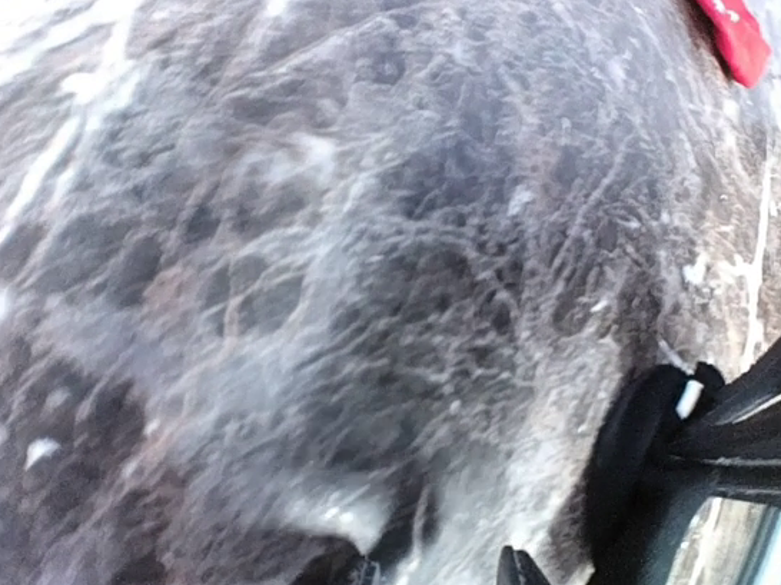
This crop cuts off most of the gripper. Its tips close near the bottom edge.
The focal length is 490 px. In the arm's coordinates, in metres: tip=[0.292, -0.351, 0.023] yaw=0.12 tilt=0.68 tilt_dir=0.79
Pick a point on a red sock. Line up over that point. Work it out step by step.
Red sock: at (743, 46)
Going straight down, the gripper lands at: (411, 553)
Error right in the image ≈ 0.190 m
Error up in the image ≈ 0.187 m
Image right, in the arm's axes = (cos(yaw), sin(yaw)) = (cos(0.12), sin(0.12)) = (0.993, 0.120)
Image up, in the arm's axes = (-sin(yaw), cos(yaw)) = (-0.120, 0.993)
Move = error right · image right + error up · image up = 0.190 · (0.993, 0.120) + 0.187 · (-0.120, 0.993) = (0.166, 0.208) m
New position = tip + move = (0.292, -0.351) + (0.166, 0.208) = (0.458, -0.143) m
Length of the move = √(0.166² + 0.208²) = 0.266 m
Lined up before the move (within 0.02 m)? 0.266 ≥ 0.02, so no
